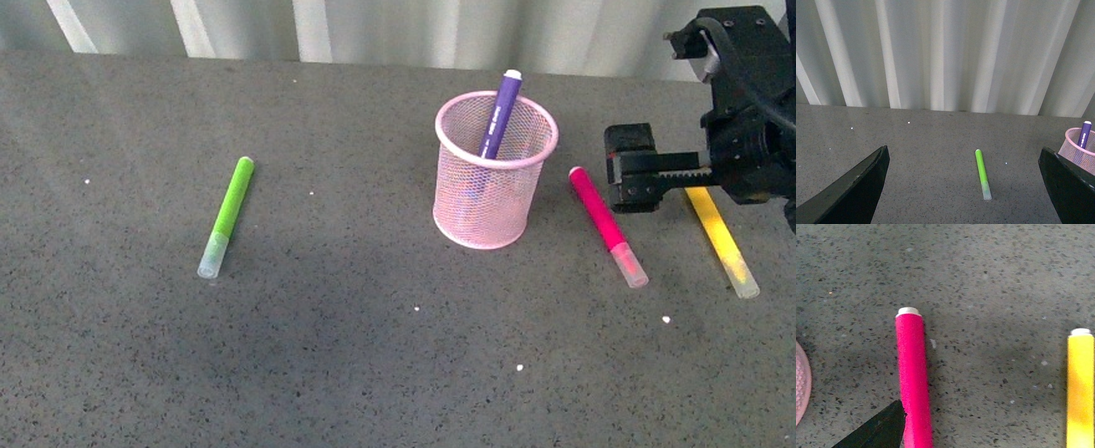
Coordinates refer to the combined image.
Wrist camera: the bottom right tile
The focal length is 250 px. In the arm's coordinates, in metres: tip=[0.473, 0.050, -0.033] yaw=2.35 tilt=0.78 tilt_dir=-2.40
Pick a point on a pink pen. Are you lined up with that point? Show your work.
Pink pen: pixel (915, 395)
Going straight down, the gripper lands at: (990, 411)
Error right in the image ~ -0.044 m
Error up in the image ~ 0.008 m
Image right, in the arm's axes = (cos(yaw), sin(yaw)) = (cos(2.35), sin(2.35)) = (-0.703, 0.711)
Image up, in the arm's axes = (-sin(yaw), cos(yaw)) = (-0.711, -0.703)
Move = error right * image right + error up * image up = -0.044 * (-0.703, 0.711) + 0.008 * (-0.711, -0.703) = (0.025, -0.037) m
Target = tip + move = (0.473, 0.050) + (0.025, -0.037) = (0.498, 0.013) m
Distance to move = sqrt(0.025**2 + (-0.037)**2) = 0.045 m
Lined up (within 0.02 m)? 0.045 >= 0.02, so no
